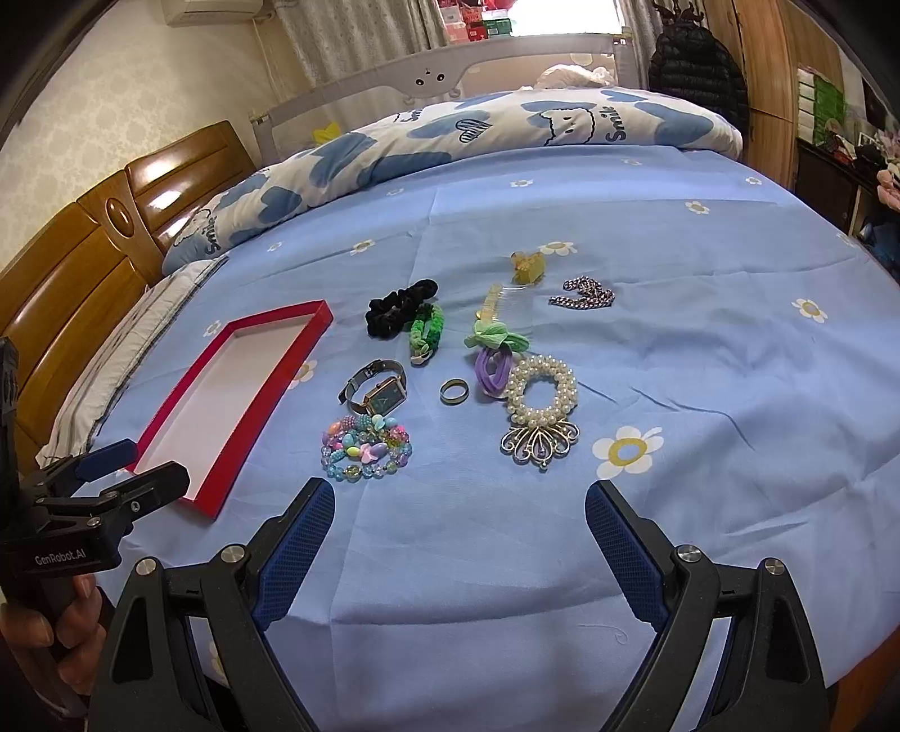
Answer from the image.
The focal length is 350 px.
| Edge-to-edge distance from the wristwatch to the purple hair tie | 2.5 inches |
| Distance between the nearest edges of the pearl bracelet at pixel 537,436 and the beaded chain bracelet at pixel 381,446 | 2.6 inches |
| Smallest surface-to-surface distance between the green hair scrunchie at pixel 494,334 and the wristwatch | 2.4 inches |
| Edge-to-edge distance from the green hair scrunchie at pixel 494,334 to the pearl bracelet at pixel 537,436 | 0.5 inches |
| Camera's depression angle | 40 deg |
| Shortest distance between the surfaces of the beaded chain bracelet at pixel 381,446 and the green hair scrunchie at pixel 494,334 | 3.4 inches |
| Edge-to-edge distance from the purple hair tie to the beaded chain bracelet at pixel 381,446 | 2.6 inches |
